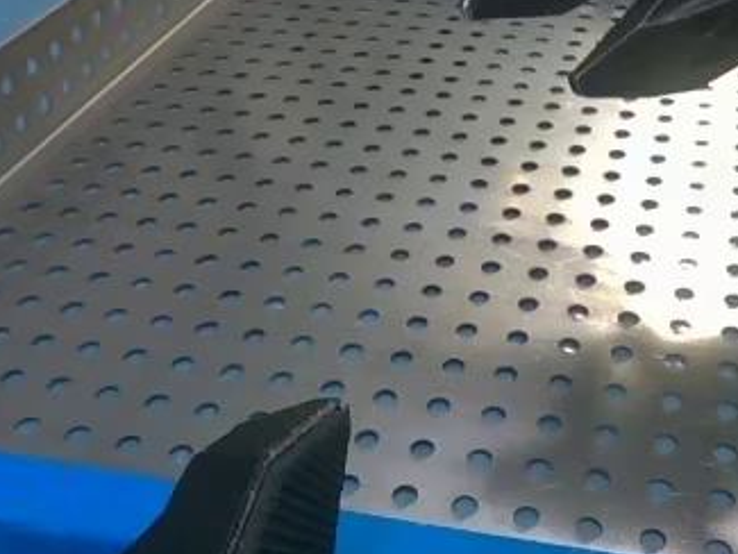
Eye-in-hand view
Q1. Quick one: depth of the point at 51,48 (centimeters)?
A1. 37.3 centimeters

Q2. How far off is the point at 37,282 from whoever took this picture (centimeters)?
A2. 30.6 centimeters

Q3. quick check: the point at 675,518 or the point at 448,37 closer to cam?
A3. the point at 675,518

Q4. Hey, which is nearer the camera, the point at 62,82 or the point at 648,5?
A4. the point at 648,5

